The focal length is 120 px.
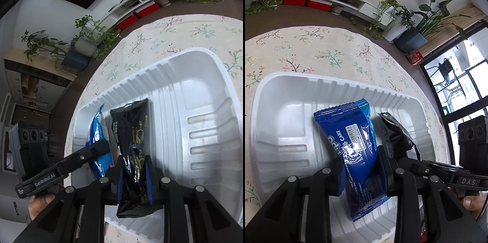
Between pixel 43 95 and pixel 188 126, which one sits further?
pixel 43 95

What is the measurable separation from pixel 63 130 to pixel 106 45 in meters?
1.99

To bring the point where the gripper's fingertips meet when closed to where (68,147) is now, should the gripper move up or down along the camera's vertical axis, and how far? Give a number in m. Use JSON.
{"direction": "down", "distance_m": 0.036}

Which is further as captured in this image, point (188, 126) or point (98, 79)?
point (98, 79)

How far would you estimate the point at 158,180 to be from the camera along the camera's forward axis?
0.235 ft

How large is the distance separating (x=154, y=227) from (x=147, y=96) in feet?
0.54

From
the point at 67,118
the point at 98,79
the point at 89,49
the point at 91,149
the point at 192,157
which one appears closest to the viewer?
the point at 192,157

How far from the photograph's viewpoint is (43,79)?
2.56 meters

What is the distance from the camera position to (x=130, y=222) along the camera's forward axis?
0.317ft

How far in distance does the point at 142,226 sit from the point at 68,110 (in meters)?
2.62

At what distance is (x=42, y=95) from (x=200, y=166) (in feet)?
14.73

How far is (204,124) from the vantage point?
0.292 feet

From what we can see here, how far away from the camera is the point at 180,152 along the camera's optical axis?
0.334 ft

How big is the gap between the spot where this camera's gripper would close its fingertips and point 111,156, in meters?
0.03

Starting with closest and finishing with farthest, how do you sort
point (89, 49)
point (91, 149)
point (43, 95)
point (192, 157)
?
point (192, 157)
point (91, 149)
point (89, 49)
point (43, 95)

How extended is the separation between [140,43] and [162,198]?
0.25 meters

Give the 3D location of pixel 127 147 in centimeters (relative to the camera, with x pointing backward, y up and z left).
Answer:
(-10.7, -2.4, -0.6)

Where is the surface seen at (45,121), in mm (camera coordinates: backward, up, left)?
(-4465, 80, 3511)

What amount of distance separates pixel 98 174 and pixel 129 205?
62 mm

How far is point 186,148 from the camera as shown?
0.10 meters

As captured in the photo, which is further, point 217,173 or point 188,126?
point 188,126

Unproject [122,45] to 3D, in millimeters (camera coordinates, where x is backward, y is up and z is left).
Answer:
(-235, 186, 2)

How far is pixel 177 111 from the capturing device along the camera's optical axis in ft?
0.38

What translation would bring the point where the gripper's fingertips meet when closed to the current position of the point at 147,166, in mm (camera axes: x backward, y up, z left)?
(34, 8, -8)

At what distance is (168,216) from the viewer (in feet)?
0.13

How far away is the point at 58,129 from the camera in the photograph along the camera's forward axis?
2.94m

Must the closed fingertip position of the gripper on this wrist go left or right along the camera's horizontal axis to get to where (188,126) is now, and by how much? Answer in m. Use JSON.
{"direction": "right", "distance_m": 0.054}
